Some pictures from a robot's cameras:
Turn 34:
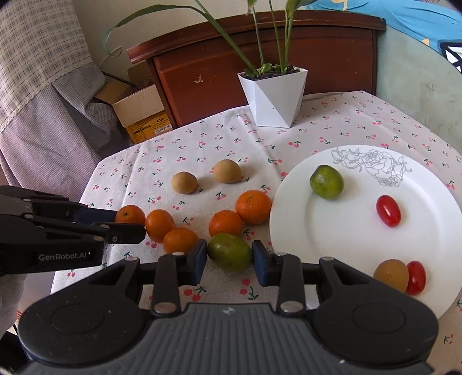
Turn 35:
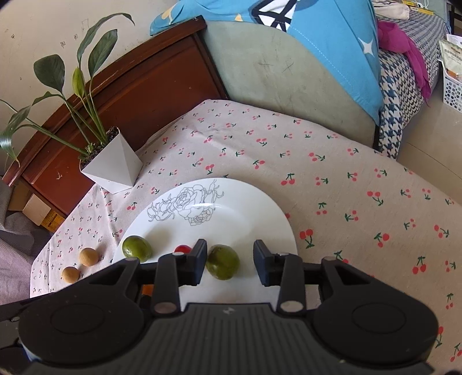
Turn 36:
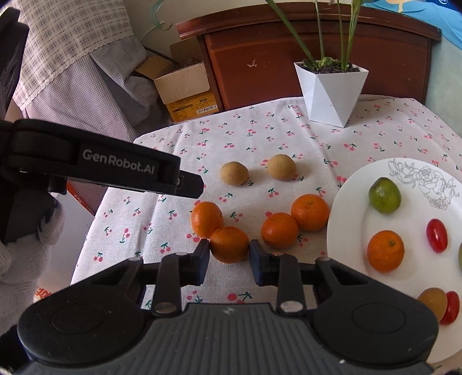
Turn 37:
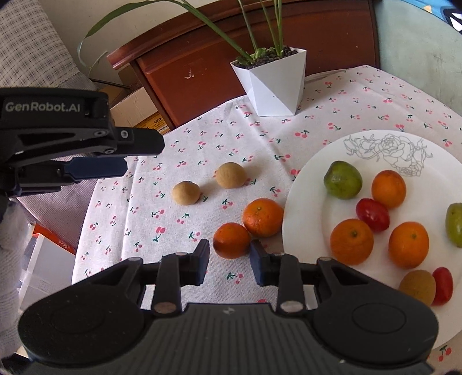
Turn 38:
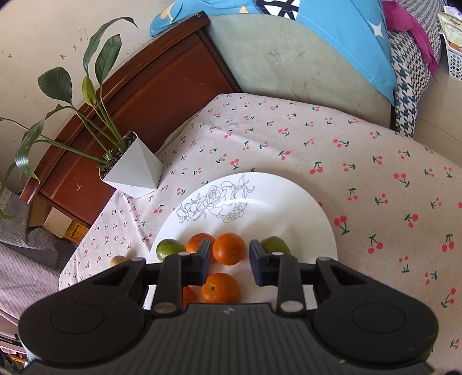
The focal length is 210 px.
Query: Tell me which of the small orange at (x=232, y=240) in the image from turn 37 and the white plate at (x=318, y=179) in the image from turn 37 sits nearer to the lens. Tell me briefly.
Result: the small orange
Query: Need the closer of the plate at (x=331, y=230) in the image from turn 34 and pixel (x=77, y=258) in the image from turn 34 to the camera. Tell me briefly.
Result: That would be pixel (x=77, y=258) in the image from turn 34.
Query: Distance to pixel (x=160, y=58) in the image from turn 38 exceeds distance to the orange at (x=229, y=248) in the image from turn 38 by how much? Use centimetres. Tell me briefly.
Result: Pixel (x=160, y=58) in the image from turn 38 sits 13.8 cm further back.
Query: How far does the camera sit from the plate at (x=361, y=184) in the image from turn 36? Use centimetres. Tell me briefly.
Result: 17.4 cm, roughly.
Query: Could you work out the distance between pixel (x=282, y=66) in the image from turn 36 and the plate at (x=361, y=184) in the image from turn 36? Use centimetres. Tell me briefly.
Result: 22.8 cm
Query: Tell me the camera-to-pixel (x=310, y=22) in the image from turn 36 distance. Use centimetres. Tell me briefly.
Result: It's about 22.1 cm away.
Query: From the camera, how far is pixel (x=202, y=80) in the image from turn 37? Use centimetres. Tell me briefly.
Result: Estimated at 30.2 cm.
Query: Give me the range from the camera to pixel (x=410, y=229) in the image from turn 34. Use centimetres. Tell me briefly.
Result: 13.8 cm.
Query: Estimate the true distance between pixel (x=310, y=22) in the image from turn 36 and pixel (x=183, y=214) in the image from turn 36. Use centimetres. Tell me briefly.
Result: Roughly 31.8 cm in a straight line.
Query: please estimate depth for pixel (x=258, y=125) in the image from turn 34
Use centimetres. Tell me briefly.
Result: I'd estimate 32.8 cm.
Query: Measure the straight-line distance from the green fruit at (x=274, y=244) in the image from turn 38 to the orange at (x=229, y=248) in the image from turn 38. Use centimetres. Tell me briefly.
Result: The distance is about 3.9 cm.
